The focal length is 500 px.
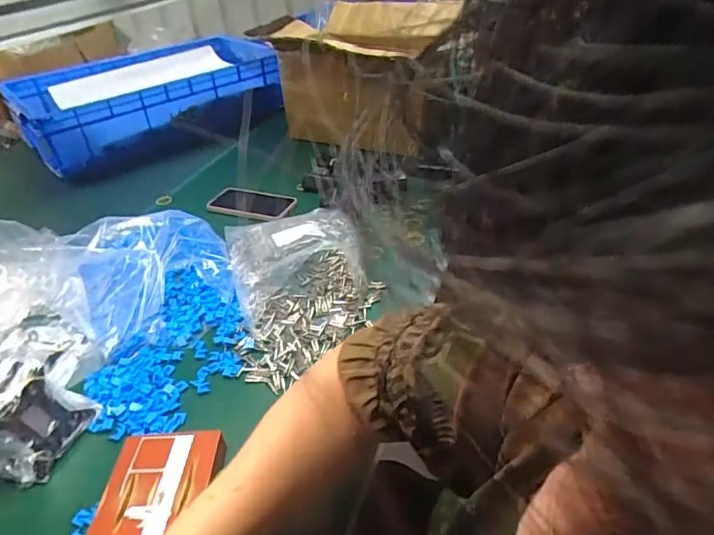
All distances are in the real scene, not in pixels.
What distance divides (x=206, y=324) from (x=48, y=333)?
219 millimetres

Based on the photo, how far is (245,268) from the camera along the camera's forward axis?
2.563 feet

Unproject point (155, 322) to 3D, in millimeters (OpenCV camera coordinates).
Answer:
(-281, 77, 703)

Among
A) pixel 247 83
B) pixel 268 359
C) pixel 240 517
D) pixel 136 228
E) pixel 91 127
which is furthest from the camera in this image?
pixel 247 83

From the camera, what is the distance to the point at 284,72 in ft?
3.751

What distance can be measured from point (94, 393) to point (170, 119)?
84.6 cm

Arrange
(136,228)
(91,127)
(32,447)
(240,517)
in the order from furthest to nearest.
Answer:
1. (91,127)
2. (136,228)
3. (32,447)
4. (240,517)

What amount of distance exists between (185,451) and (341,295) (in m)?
0.299

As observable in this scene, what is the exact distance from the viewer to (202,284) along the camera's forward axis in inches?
30.26

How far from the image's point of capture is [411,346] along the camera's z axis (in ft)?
1.251

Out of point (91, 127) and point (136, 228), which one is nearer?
point (136, 228)

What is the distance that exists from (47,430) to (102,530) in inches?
5.91

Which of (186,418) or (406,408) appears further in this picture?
(186,418)

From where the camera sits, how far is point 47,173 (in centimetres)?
117.9

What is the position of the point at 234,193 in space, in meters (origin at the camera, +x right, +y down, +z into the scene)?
(-0.244, -0.148, 1.005)

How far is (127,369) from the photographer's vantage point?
0.643 m

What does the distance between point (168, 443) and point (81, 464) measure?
12.5 cm

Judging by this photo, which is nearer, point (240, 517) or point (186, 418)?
point (240, 517)

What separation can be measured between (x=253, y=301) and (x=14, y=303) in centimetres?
33.6

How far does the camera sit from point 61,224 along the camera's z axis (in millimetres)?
1214

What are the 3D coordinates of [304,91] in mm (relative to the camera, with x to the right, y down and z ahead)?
(-123, -415, 1190)

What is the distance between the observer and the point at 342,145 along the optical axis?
1.247m

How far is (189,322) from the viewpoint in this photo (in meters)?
0.709
